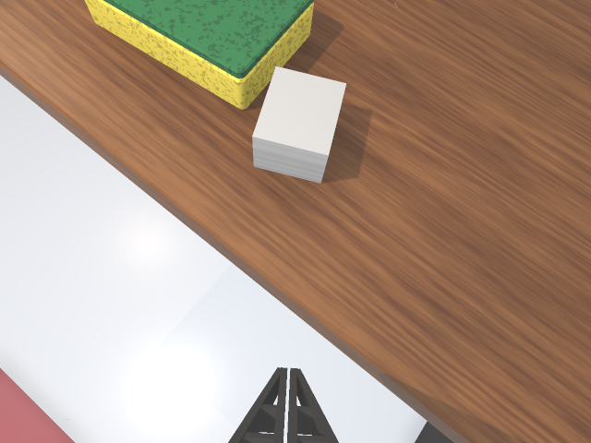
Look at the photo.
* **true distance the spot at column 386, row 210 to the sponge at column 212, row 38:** 128 mm
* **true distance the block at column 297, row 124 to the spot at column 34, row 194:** 973 mm
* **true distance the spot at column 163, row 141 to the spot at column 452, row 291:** 171 mm
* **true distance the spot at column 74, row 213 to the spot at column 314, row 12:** 866 mm
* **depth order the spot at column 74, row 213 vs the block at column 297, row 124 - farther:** the spot at column 74, row 213
